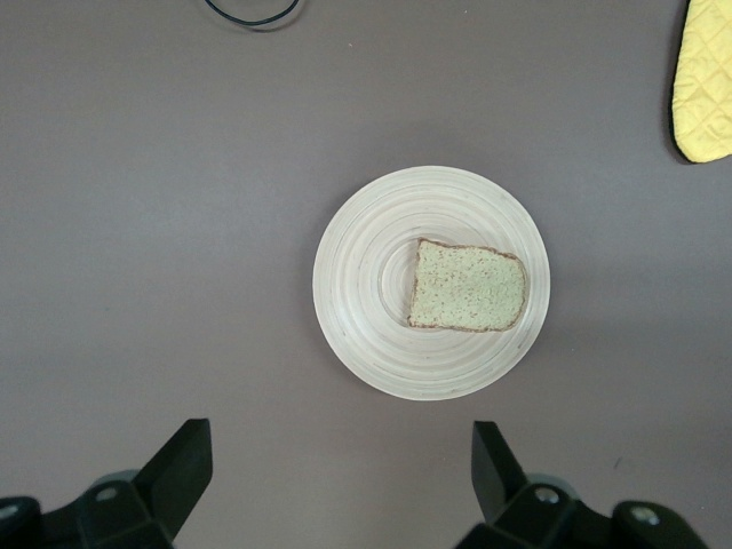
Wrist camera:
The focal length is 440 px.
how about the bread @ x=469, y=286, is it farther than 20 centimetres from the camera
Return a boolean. true
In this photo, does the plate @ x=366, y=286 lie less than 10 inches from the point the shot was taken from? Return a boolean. false
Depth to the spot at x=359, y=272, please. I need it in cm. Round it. approx. 59 centimetres
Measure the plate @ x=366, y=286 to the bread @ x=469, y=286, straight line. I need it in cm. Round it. approx. 14 centimetres
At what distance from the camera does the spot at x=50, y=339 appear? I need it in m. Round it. approx. 0.62 metres
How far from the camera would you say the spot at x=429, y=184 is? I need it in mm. approx. 570 millimetres
